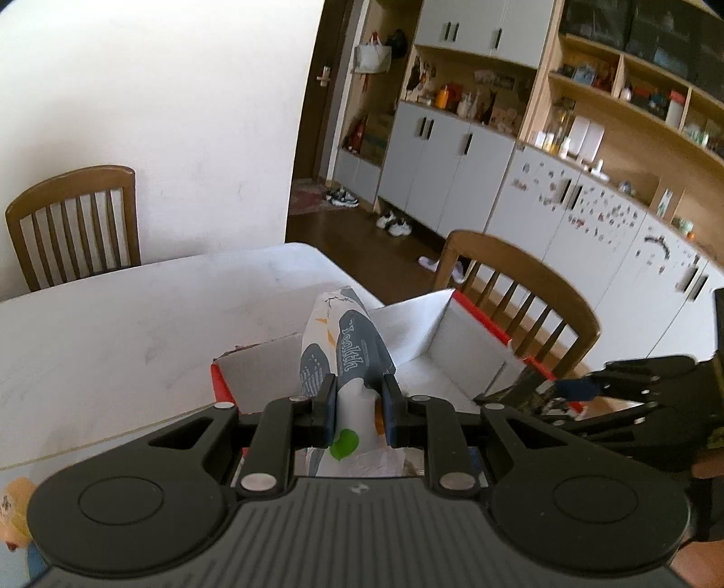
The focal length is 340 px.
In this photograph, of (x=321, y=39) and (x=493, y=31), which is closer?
(x=493, y=31)

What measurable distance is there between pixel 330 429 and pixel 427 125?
235.6 centimetres

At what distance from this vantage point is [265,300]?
1.546 ft

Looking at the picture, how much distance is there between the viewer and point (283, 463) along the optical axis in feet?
0.217

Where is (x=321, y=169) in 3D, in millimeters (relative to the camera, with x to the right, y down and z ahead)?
(-343, -1236, 2992)

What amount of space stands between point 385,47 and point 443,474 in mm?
3100

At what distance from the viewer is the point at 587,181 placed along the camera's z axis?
4.440 ft

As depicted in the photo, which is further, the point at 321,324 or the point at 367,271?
the point at 367,271

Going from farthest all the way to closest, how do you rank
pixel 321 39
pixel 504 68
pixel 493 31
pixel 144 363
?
pixel 321 39
pixel 504 68
pixel 493 31
pixel 144 363

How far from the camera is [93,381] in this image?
291 mm

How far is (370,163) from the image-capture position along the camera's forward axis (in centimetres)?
260.0

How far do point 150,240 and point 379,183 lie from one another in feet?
6.326

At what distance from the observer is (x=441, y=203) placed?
7.028 feet

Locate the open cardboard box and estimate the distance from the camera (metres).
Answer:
(457, 344), 0.397 metres

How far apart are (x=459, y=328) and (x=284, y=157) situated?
3.428ft

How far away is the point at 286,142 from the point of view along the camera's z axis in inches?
44.59

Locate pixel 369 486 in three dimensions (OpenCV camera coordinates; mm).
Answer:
(2, 36, 59)

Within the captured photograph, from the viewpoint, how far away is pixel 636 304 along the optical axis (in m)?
1.265
